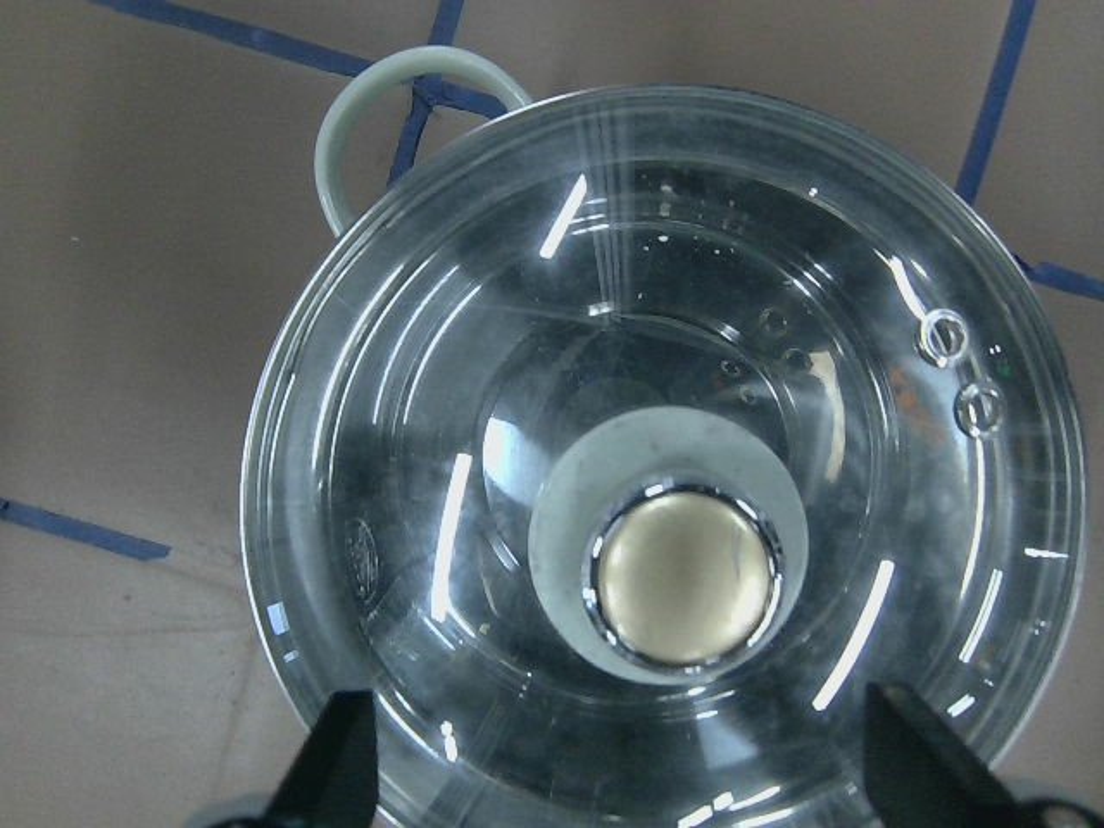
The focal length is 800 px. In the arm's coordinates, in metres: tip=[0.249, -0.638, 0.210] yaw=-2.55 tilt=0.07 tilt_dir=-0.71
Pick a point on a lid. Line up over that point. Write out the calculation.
Lid: pixel (664, 435)
Going straight down, the gripper lands at: (611, 673)
Gap right in the picture ≈ 0.014 m
Gap up in the picture ≈ 0.053 m
Picture right, in the arm's axes = (cos(yaw), sin(yaw)) = (cos(-2.55), sin(-2.55)) = (-0.830, -0.558)
Picture up, in the arm's axes = (-sin(yaw), cos(yaw)) = (0.558, -0.830)
Move = gap right × picture right + gap up × picture up = 0.014 × (-0.830, -0.558) + 0.053 × (0.558, -0.830) = (0.018, -0.052) m
Target = tip + move = (0.249, -0.638) + (0.018, -0.052) = (0.267, -0.690) m
Length of the move = √(0.018² + (-0.052)²) = 0.055 m
Already lined up (within 0.02 m)? 0.055 ≥ 0.02, so no
